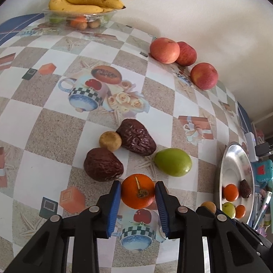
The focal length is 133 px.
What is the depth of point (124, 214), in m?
0.148
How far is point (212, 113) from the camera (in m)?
0.284
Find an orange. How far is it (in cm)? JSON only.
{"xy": [138, 191], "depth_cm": 11.7}
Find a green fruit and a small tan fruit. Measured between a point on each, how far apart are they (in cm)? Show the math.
Green fruit: at (173, 162), depth: about 16.3 cm
Small tan fruit: at (110, 141), depth: about 14.4 cm
Gap across the image: about 7.9 cm
Depth gap = 16.3 - 14.4 = 1.9 cm
Distance = sqrt(gap across the image^2 + depth gap^2) = sqrt(7.9^2 + 1.9^2) = 8.1 cm
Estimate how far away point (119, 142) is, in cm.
14.7
